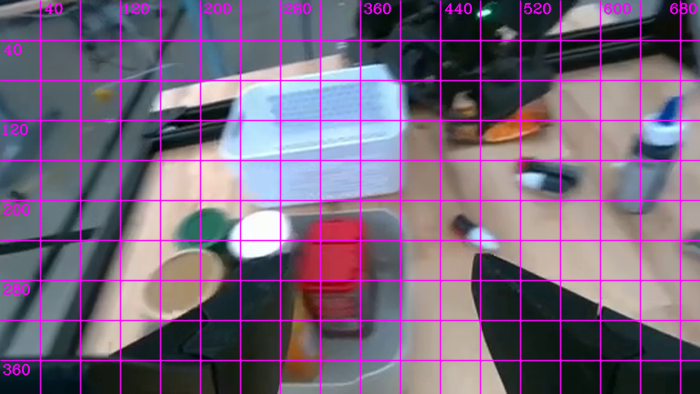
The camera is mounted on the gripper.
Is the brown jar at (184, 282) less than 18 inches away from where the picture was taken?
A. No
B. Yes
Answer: B
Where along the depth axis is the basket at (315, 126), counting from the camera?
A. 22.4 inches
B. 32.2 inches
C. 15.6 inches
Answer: A
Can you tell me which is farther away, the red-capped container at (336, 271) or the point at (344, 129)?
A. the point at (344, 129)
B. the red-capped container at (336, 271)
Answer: A
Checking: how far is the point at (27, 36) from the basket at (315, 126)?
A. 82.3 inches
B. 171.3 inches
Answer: B
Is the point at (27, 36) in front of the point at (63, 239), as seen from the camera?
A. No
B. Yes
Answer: A
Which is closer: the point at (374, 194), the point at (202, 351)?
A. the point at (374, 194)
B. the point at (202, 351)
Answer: B
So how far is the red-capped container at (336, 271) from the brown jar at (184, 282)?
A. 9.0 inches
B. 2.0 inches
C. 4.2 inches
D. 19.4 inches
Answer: C
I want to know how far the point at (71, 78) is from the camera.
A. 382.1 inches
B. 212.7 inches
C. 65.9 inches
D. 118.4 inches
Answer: D
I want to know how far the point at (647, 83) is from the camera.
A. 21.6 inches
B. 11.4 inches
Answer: A
